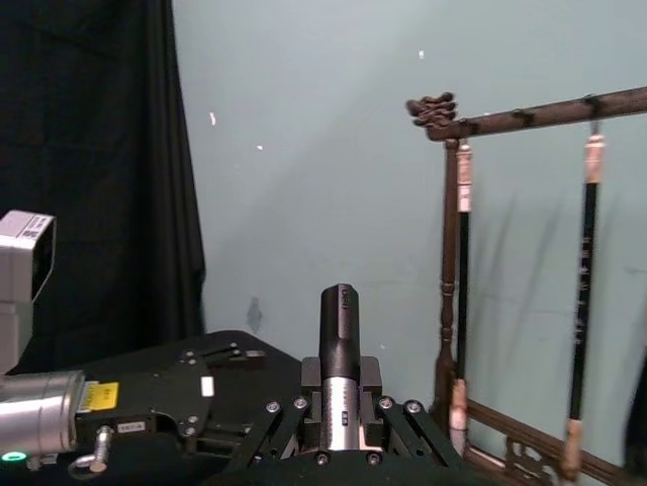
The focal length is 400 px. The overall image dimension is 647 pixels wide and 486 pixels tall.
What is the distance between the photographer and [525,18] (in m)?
0.375

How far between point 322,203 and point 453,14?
0.303 meters

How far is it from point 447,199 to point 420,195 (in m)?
0.153

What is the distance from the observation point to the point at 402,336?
52.0cm

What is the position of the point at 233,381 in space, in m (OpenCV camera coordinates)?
(-0.137, 0.214, 0.615)

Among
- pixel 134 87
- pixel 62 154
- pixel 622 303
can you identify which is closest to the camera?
pixel 622 303

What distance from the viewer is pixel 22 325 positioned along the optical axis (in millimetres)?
246

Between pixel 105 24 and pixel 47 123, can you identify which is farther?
pixel 105 24

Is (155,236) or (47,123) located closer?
(47,123)

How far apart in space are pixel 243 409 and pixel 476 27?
537mm

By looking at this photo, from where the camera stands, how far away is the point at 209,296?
3.186ft

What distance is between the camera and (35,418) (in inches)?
10.63

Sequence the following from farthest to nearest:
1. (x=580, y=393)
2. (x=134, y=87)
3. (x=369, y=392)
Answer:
(x=134, y=87) → (x=580, y=393) → (x=369, y=392)

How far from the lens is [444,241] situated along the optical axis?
339mm

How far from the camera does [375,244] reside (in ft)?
1.794

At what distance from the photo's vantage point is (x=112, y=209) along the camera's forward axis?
2.819 feet

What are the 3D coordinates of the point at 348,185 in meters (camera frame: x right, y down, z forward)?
(0.039, -0.083, 0.578)

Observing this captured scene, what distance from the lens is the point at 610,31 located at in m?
0.326

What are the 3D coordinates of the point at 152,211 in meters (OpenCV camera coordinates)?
(-0.394, -0.075, 0.925)

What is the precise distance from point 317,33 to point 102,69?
0.513 metres

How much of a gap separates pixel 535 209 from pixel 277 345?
52.6 cm

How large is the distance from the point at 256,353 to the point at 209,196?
626mm

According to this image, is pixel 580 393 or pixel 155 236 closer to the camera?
pixel 580 393
